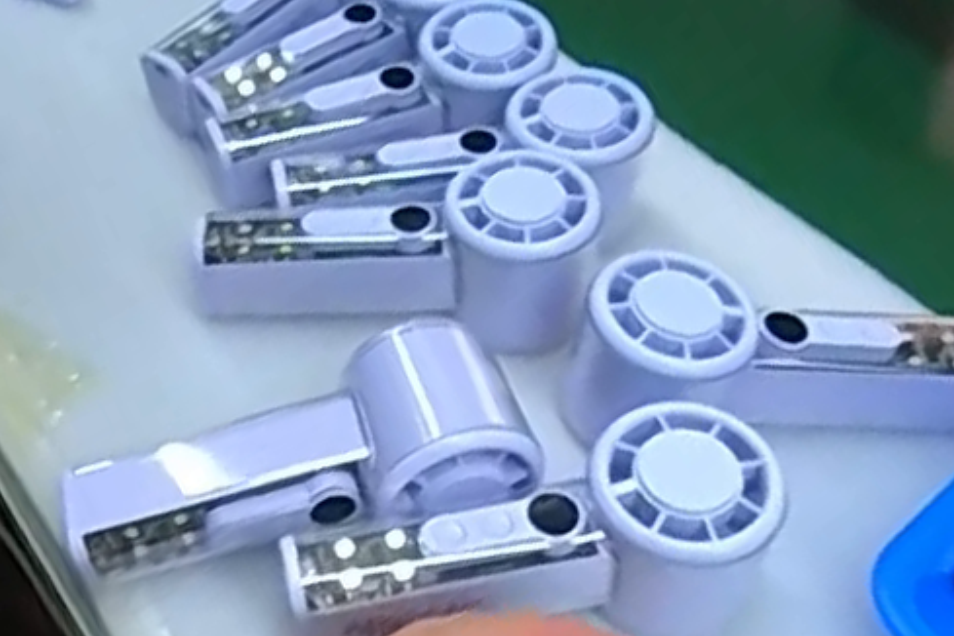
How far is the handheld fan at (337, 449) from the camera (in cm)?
40.4
